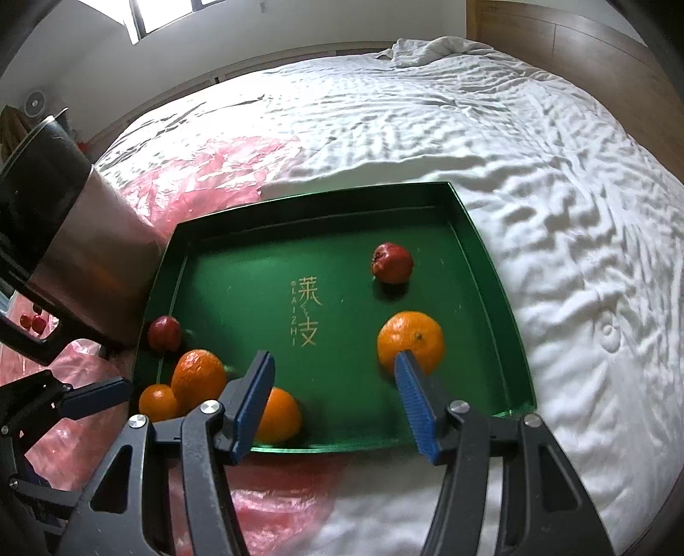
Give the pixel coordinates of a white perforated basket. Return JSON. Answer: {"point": null}
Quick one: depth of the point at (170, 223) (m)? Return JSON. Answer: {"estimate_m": 0.266}
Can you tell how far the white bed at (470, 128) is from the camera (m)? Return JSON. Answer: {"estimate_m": 0.330}
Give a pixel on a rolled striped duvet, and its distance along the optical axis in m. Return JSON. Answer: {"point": null, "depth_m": null}
